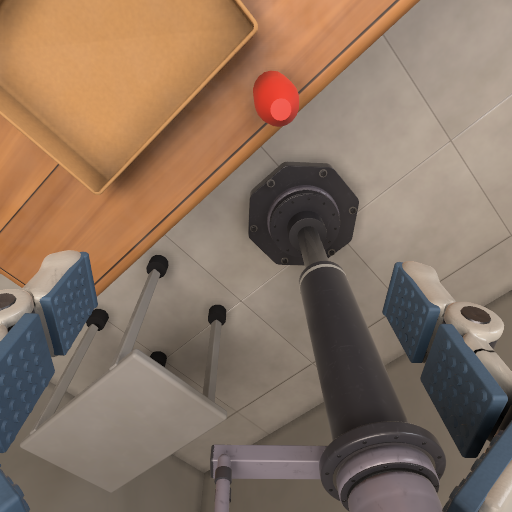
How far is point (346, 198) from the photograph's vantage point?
1233 mm

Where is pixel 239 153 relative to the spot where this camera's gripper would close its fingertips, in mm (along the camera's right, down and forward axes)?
(-16, -139, 345)

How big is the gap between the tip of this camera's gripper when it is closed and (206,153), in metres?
0.375

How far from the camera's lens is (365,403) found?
55.3cm

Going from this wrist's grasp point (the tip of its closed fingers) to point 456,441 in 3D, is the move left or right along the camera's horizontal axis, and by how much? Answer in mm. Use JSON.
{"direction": "right", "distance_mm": 55}

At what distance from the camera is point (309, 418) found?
1.758 metres

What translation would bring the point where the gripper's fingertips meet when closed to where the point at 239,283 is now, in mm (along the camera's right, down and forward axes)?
(-57, 94, 1299)

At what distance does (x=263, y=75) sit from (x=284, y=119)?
114 millimetres

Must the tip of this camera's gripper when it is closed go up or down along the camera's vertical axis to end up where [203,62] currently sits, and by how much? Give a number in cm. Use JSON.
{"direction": "up", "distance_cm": 22.7}

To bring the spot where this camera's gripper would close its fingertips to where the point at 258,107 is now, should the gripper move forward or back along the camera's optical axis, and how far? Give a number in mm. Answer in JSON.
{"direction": "forward", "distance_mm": 211}

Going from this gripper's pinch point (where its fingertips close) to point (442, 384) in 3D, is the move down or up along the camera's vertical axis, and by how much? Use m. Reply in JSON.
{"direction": "down", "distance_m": 0.025}

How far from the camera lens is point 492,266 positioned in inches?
56.13

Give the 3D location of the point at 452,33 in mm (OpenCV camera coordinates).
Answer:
(541, -612, 1054)

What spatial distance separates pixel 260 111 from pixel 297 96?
36 millimetres

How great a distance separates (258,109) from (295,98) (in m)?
0.036

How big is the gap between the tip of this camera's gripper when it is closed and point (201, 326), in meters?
1.437

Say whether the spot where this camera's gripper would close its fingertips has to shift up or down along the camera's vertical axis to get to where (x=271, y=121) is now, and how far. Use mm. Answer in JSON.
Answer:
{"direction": "up", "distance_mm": 130}

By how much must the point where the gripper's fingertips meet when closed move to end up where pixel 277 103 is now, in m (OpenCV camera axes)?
(0.023, -0.139, 0.185)

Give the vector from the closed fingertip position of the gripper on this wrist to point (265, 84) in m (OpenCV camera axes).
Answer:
(0.013, -0.167, 0.213)

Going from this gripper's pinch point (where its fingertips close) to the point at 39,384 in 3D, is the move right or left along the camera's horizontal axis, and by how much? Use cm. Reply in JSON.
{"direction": "left", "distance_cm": 5.4}
